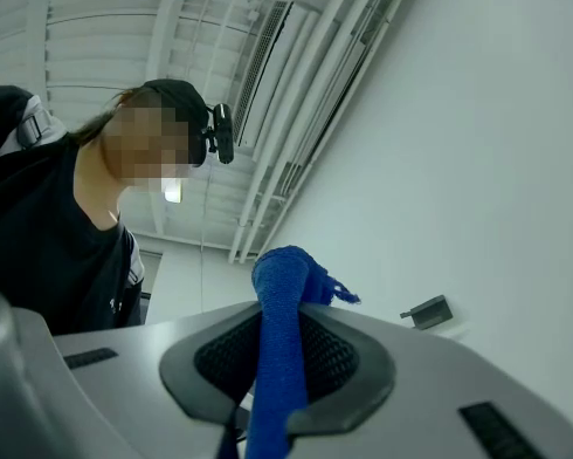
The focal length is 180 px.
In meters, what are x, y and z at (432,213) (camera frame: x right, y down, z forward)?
(0.644, -0.059, 0.651)

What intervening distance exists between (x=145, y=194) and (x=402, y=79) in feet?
9.913

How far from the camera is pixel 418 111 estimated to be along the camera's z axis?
705 mm

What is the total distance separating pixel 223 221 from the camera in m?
2.633

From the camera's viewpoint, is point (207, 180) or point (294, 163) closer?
point (294, 163)

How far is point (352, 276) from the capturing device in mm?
1057

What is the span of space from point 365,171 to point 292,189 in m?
0.960

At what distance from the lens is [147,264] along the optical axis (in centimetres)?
240.0

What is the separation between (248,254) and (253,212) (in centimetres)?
98.3

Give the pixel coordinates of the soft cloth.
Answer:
(280,297)

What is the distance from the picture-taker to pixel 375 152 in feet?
3.256

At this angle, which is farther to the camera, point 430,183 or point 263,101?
point 263,101

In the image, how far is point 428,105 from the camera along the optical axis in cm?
64.1

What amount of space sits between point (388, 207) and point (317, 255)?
0.724 m

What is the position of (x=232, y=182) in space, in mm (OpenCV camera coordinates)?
(-690, -596, 2119)

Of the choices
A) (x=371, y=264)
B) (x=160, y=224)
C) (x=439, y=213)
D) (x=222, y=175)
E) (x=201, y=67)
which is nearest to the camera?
(x=439, y=213)

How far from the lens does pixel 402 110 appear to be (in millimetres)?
796

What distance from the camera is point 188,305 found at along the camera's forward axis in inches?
85.34

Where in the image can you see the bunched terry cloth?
(277, 389)
